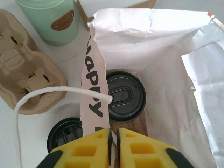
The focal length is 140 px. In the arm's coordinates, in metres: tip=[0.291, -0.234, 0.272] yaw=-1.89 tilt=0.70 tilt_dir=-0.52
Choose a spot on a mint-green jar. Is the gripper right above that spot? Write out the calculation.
Mint-green jar: at (50, 19)
Going straight down, the gripper lands at: (97, 121)
Offset right in the image ≈ -0.097 m
Offset up in the image ≈ 0.193 m
Image right, in the arm's axes = (cos(yaw), sin(yaw)) = (cos(-1.89), sin(-1.89)) = (-0.314, -0.949)
Image up, in the arm's axes = (-sin(yaw), cos(yaw)) = (0.949, -0.314)
Move = offset right × image right + offset up × image up = -0.097 × (-0.314, -0.949) + 0.193 × (0.949, -0.314) = (0.214, 0.031) m
Goal = tip + move = (0.291, -0.234) + (0.214, 0.031) = (0.505, -0.203) m
Distance to move = √(0.214² + 0.031²) = 0.216 m
Lined up (within 0.02 m)? 0.216 ≥ 0.02, so no
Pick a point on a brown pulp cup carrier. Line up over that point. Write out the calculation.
Brown pulp cup carrier: at (24, 84)
Going straight down, the gripper lands at: (97, 121)
Offset right in the image ≈ -0.151 m
Offset up in the image ≈ 0.078 m
Image right, in the arm's axes = (cos(yaw), sin(yaw)) = (cos(-1.89), sin(-1.89)) = (-0.314, -0.949)
Image up, in the arm's axes = (-sin(yaw), cos(yaw)) = (0.949, -0.314)
Move = offset right × image right + offset up × image up = -0.151 × (-0.314, -0.949) + 0.078 × (0.949, -0.314) = (0.121, 0.119) m
Goal = tip + move = (0.291, -0.234) + (0.121, 0.119) = (0.412, -0.115) m
Distance to move = √(0.121² + 0.119²) = 0.170 m
Lined up before moving (within 0.02 m)? 0.170 ≥ 0.02, so no
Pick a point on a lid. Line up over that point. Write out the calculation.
Lid: at (124, 96)
Going straight down, the gripper lands at: (97, 121)
Offset right in the image ≈ 0.038 m
Offset up in the image ≈ 0.045 m
Image right, in the arm's axes = (cos(yaw), sin(yaw)) = (cos(-1.89), sin(-1.89)) = (-0.314, -0.949)
Image up, in the arm's axes = (-sin(yaw), cos(yaw)) = (0.949, -0.314)
Move = offset right × image right + offset up × image up = 0.038 × (-0.314, -0.949) + 0.045 × (0.949, -0.314) = (0.031, -0.050) m
Goal = tip + move = (0.291, -0.234) + (0.031, -0.050) = (0.322, -0.284) m
Distance to move = √(0.031² + (-0.050)²) = 0.059 m
Lined up before moving (within 0.02 m)? 0.059 ≥ 0.02, so no
